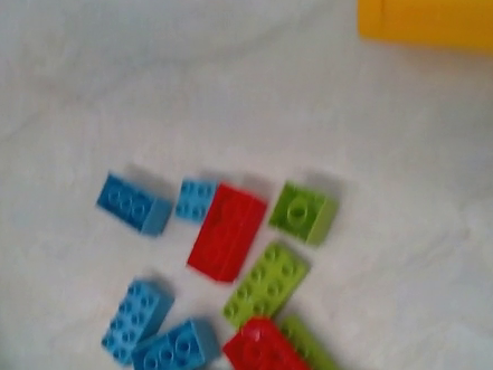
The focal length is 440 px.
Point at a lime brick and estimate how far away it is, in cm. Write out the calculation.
Position in the image: (304, 211)
Edge pixels: (277, 200), (329, 225)
Apparent size = √((329 - 277)² + (225 - 200)²) = 58 px
Actual size ≈ 3.6 cm
Distance = focal length · actual size / apparent size = 440 · 3.6 / 58 = 27.3 cm
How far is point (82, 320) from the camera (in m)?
0.397
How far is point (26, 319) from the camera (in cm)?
44.2
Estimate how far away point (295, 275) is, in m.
0.280
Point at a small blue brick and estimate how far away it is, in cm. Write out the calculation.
Position in the image: (128, 200)
Edge pixels: (125, 223), (142, 187)
Apparent size = √((142 - 125)² + (223 - 187)²) = 40 px
Actual size ≈ 3.2 cm
Distance = focal length · actual size / apparent size = 440 · 3.2 / 40 = 35.2 cm
